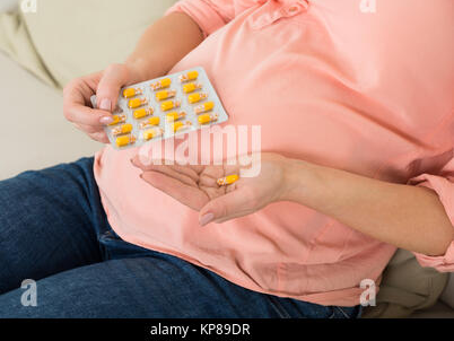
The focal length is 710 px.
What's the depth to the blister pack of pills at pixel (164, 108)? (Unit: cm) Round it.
That's 76 cm.
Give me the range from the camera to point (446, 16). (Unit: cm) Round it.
Its depth is about 72 cm.
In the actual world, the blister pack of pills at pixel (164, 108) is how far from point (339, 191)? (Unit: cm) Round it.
Somewhere around 21 cm.
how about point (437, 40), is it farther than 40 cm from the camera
Yes
